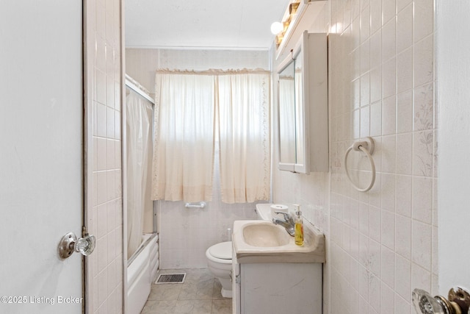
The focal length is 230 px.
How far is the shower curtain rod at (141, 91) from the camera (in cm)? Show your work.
Endpoints: (125, 78), (154, 103)
Real span ≈ 34.4 cm
Span in the image = √((154 − 125)² + (103 − 78)²) = 38 px
Depth = focal length × real span ÷ span in the image = 230 × 34.4 ÷ 38 = 208.2 cm
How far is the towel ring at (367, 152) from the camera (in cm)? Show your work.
Endpoints: (360, 138), (363, 192)
Real span ≈ 19.4 cm
Span in the image = √((363 − 360)² + (192 − 138)²) = 54 px
Depth = focal length × real span ÷ span in the image = 230 × 19.4 ÷ 54 = 82.6 cm
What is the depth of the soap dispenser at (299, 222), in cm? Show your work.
Endpoints: (297, 204), (299, 246)
Real span ≈ 23.9 cm
Span in the image = √((299 − 297)² + (246 − 204)²) = 42 px
Depth = focal length × real span ÷ span in the image = 230 × 23.9 ÷ 42 = 130.9 cm
